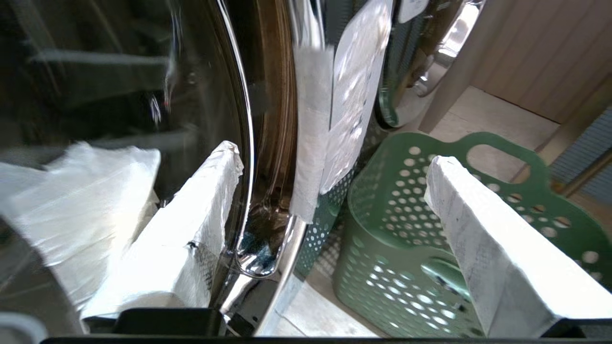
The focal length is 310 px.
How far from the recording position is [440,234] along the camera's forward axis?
0.66m

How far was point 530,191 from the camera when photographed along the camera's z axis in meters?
0.50
